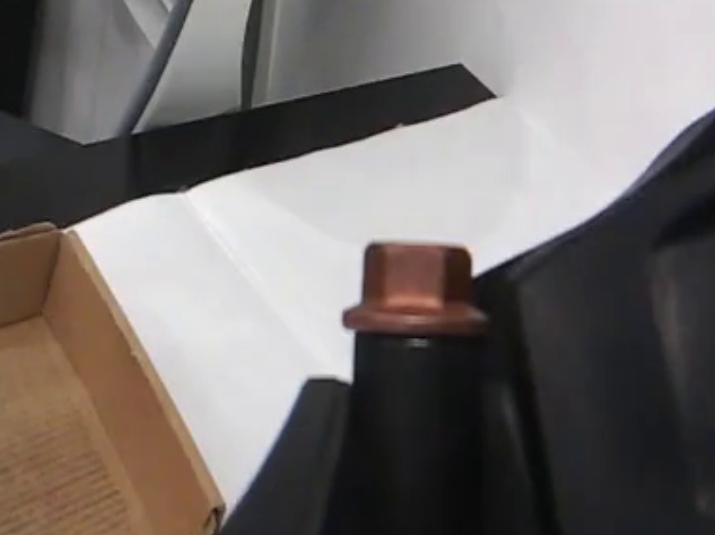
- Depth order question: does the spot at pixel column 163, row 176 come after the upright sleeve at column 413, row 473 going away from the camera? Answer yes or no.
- yes
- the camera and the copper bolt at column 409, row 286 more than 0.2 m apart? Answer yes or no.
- no
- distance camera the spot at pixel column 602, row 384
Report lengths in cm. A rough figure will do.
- 8 cm
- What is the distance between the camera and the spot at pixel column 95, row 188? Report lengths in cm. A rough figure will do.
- 52 cm
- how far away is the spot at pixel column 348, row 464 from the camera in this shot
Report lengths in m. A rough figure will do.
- 0.10 m
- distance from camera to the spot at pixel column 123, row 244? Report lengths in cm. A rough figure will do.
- 49 cm
